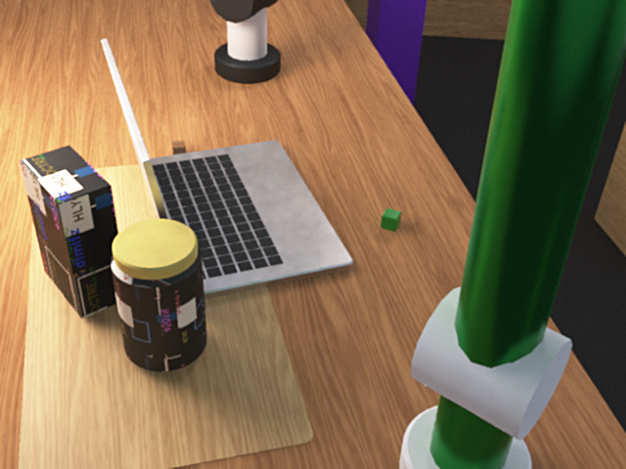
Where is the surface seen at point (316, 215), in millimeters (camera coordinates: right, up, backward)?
(5, 25, -1000)

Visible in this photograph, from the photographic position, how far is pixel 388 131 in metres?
1.213

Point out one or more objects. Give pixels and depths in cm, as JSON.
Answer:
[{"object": "jar", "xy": [159, 294], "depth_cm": 71.7}, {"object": "laptop", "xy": [240, 210], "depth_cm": 100.0}]

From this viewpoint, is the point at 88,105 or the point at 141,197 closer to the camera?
the point at 141,197

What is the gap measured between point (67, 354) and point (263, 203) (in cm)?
33.4

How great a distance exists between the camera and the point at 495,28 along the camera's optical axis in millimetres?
3364

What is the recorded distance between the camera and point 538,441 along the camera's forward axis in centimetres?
73.8

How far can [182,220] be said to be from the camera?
3.209ft

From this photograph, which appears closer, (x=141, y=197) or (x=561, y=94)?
(x=561, y=94)

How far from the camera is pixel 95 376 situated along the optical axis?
780 mm

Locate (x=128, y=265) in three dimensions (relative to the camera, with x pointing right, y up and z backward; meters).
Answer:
(-0.172, -0.029, -0.706)

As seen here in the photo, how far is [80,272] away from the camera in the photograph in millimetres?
810

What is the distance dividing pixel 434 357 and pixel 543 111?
0.765ft

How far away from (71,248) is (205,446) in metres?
0.248

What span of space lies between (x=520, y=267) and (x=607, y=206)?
187.4 centimetres

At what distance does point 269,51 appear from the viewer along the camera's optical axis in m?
1.357

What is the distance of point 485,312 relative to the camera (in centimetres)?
54.0
